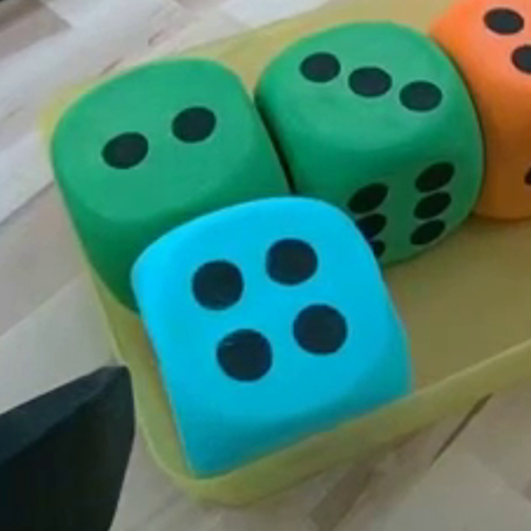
the dice located at [271, 320] width (real) = 8 cm
object width the teal die located at [365, 102] = 8 cm
the teal die located at [365, 102] camera depth = 30 cm
which nearer the yellow tray located at [515, 297] vs the dice located at [271, 320] = The dice
